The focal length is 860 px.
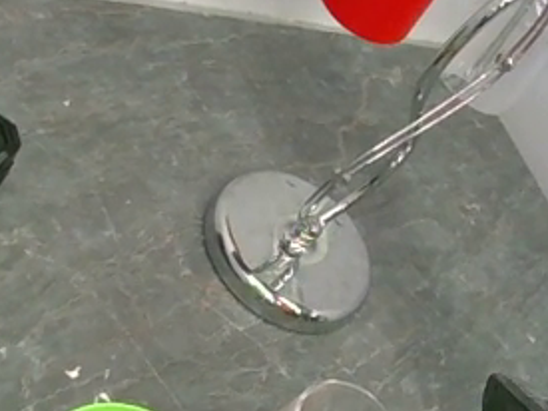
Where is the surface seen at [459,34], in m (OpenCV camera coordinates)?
(0.109, -0.100, 0.528)

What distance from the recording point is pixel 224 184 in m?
0.711

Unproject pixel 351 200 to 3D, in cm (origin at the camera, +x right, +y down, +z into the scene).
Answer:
(5.9, -0.3, 67.5)

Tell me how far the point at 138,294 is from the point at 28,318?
3.33 inches

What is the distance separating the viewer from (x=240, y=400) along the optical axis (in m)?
0.588

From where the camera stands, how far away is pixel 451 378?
0.711 metres

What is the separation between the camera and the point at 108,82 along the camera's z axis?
71.2 centimetres

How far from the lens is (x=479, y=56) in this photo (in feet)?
1.852

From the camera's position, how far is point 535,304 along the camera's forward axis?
0.834m

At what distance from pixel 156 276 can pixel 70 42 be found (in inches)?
8.89

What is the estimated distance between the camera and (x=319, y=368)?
64.2cm

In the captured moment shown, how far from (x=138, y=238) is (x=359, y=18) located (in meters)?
0.219

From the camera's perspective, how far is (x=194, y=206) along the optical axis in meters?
0.678

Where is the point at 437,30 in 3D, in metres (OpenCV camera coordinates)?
(0.192, -0.204, 1.051)

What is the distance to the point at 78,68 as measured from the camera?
2.303 ft

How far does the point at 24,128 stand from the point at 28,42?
0.092 metres
